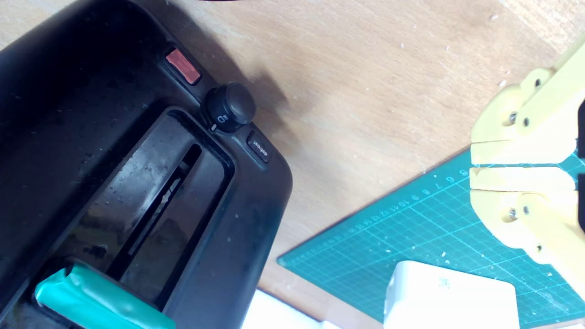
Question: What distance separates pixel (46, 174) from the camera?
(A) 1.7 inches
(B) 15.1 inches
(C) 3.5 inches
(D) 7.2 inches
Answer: (D)

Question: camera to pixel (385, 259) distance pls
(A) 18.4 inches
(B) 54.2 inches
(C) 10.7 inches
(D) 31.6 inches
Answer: (A)

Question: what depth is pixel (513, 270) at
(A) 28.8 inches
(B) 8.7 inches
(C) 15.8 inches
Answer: (C)

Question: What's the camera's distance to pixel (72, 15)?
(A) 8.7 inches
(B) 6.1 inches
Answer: (A)

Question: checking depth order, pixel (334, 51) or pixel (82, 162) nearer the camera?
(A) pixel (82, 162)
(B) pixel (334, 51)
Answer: (A)

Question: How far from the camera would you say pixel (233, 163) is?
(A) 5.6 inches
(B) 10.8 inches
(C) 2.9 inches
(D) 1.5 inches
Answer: (B)

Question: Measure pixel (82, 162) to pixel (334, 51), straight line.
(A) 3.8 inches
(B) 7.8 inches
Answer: (B)

